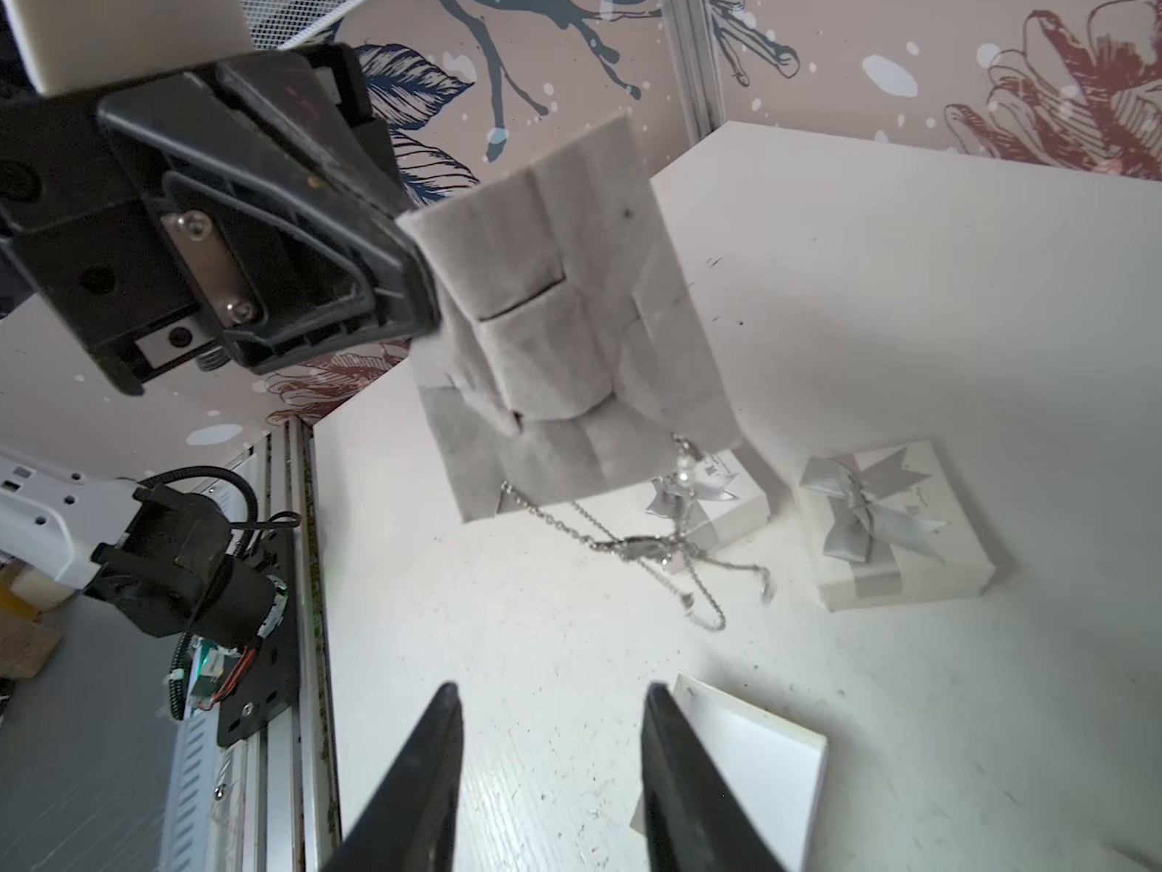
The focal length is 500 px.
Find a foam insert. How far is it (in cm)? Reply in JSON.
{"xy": [559, 335], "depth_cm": 9.4}
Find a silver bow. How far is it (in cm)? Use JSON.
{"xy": [893, 525], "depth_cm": 25.4}
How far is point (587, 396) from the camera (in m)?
0.101
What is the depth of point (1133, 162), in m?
0.383
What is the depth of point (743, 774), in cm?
24.9
